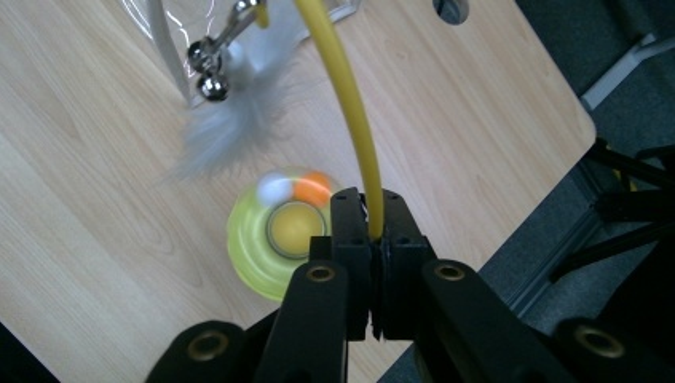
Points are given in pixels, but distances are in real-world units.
What distance separates pixel [252, 311] from pixel [198, 251]?
about 72 millimeters
What's the camera's distance to the grey feather?
about 313 millimeters
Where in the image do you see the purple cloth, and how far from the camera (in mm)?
I don't see any purple cloth in this image.
